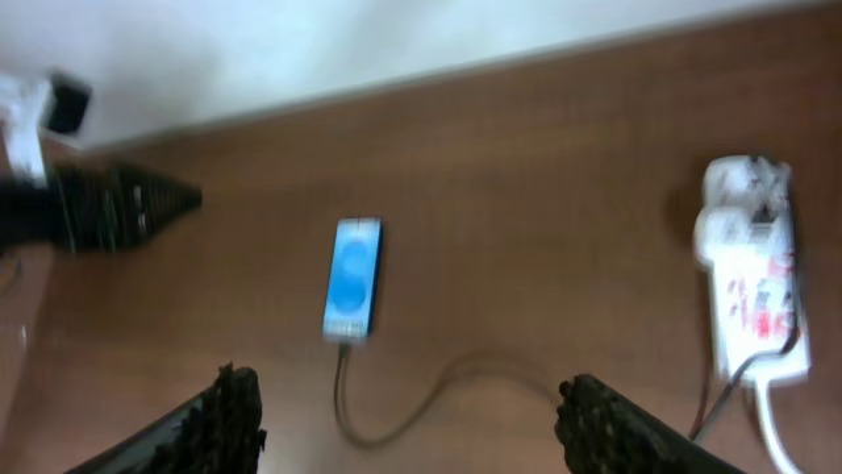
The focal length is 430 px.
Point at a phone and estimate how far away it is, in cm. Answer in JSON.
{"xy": [351, 285], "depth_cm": 58.5}
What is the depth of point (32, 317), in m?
0.880
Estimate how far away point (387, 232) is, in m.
0.596
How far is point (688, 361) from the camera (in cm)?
41.4
